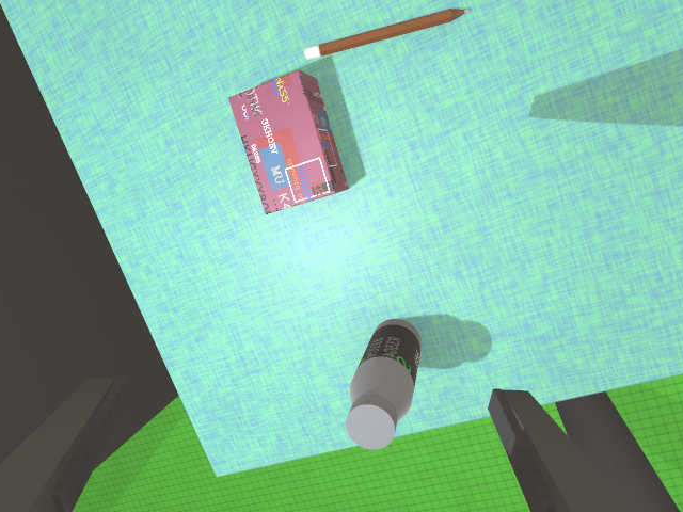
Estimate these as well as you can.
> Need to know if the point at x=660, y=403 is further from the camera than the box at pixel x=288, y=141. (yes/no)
yes
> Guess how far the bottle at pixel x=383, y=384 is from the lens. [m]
The depth is 0.31 metres.
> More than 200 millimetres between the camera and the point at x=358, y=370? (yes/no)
yes
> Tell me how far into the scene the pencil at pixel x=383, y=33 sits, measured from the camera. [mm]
The depth is 356 millimetres.
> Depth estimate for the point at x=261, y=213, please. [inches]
Its depth is about 16 inches.
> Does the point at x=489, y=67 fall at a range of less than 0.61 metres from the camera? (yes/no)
yes
